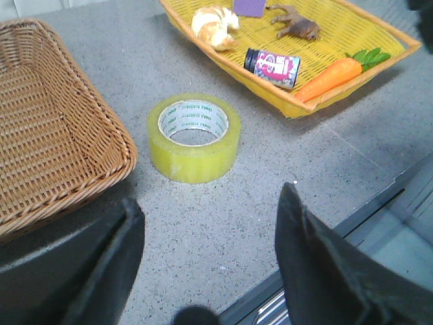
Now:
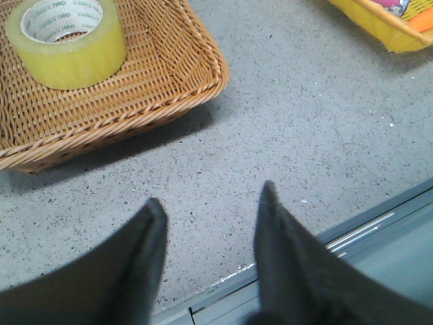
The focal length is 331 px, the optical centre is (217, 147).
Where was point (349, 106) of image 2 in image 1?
[257, 169]
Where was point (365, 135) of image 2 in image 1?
[273, 195]
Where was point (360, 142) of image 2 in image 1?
[270, 201]
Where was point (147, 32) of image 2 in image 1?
[62, 119]
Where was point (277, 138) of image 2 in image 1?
[193, 207]
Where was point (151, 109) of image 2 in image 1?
[57, 198]
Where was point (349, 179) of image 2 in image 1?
[262, 239]
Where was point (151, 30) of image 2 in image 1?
[65, 117]
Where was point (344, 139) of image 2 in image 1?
[255, 201]
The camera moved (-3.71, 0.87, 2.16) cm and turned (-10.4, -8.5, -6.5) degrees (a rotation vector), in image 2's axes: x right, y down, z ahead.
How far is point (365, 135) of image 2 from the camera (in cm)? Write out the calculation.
Match in image 1: (273, 195)
Lens distortion: small
With the camera's turn undone = (273, 195) rotated by (10.4, 8.5, 6.5) degrees = (322, 144)
Parallax in x = 322 - 365 = -43 px
Pixels from centre = 322 - 217 = 105 px
Depth = (focal length * move right - pixels from centre * move ahead) / parallax = (331 * (-3.71) - 105 * 2.16) / (-43) = (-1228.01 - 226.8) / (-43) = -1454.81 / (-43) = 33.8 cm
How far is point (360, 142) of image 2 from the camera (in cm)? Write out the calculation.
Match in image 1: (270, 201)
Lens distortion: small
With the camera's turn undone = (270, 201) rotated by (10.4, 8.5, 6.5) degrees = (318, 150)
Parallax in x = 318 - 360 = -42 px
Pixels from centre = 318 - 217 = 101 px
Depth = (focal length * move right - pixels from centre * move ahead) / parallax = (331 * (-3.71) - 101 * 2.16) / (-42) = (-1228.01 - 218.16) / (-42) = -1446.17 / (-42) = 34.4 cm
